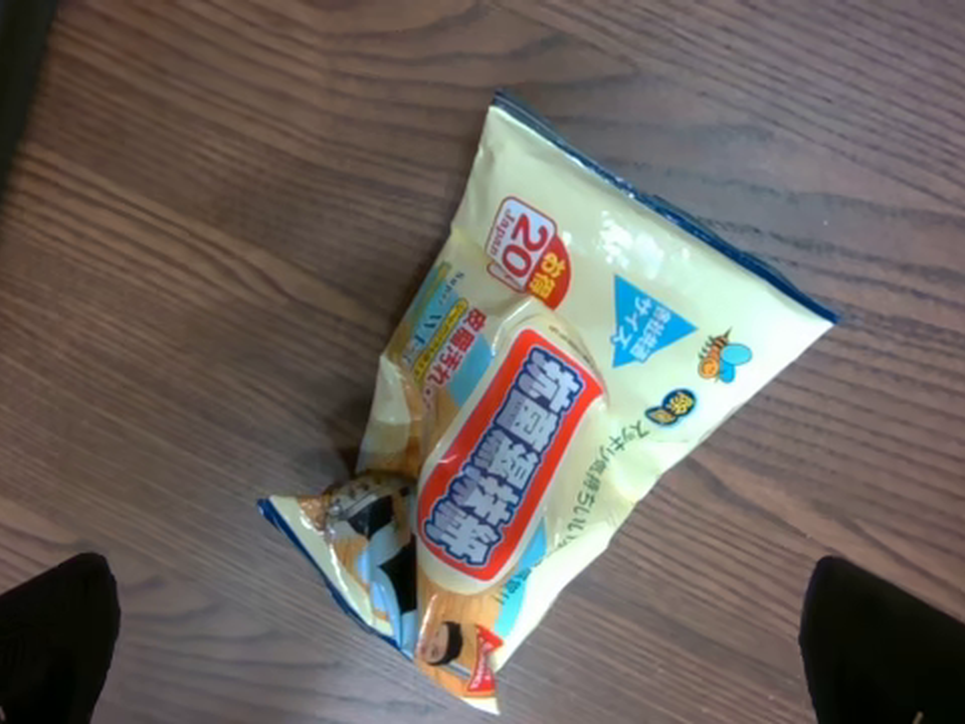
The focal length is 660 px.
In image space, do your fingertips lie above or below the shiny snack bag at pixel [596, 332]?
below
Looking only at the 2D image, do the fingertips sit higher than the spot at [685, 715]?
yes
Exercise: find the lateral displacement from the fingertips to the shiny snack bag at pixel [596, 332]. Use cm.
4.9 centimeters to the right
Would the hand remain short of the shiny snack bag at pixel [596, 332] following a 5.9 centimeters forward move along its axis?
yes
